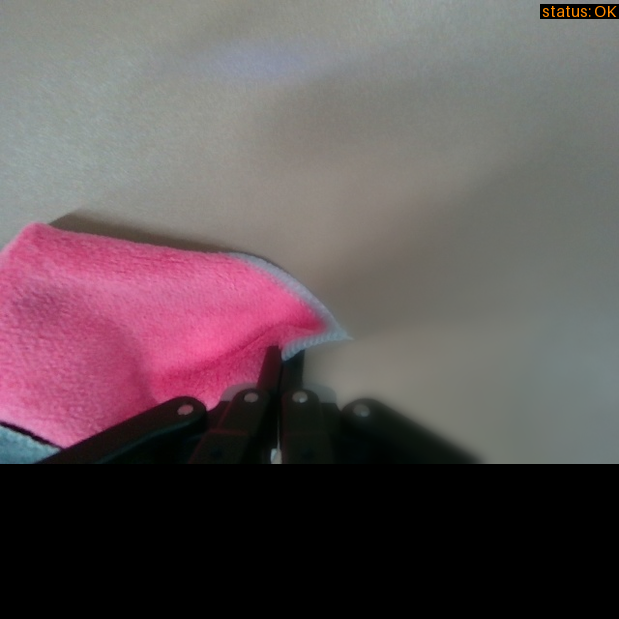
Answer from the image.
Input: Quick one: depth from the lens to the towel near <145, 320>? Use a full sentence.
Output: The estimated depth of the towel near <145, 320> from the camera is 16.4 centimetres.
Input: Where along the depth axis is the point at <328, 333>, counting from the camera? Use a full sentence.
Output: The camera depth at the point at <328, 333> is 17.3 centimetres.
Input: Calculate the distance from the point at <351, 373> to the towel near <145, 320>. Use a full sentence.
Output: Taking depth into account, the point at <351, 373> and the towel near <145, 320> are 10.5 centimetres apart.
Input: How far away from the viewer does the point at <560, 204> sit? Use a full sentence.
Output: The range from the camera to the point at <560, 204> is 17.6 centimetres.
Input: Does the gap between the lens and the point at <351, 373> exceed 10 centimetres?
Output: yes
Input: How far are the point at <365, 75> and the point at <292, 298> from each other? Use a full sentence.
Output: distance from the point at <365, 75> to the point at <292, 298> is roughly 10.0 centimetres
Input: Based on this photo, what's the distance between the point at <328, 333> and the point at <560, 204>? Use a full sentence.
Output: Measured point to point, the point at <328, 333> and the point at <560, 204> are 12.6 centimetres apart.
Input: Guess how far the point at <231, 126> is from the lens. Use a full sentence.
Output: The point at <231, 126> has a depth from the camera of 15.6 centimetres.
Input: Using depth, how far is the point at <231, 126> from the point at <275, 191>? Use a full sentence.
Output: A string stretched from the point at <231, 126> to the point at <275, 191> would measure 3.3 centimetres.
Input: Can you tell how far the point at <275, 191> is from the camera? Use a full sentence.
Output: The estimated depth of the point at <275, 191> from the camera is 16.5 centimetres.
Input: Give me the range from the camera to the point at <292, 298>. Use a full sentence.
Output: From the viewpoint of this photo, the point at <292, 298> is 16.9 centimetres away.
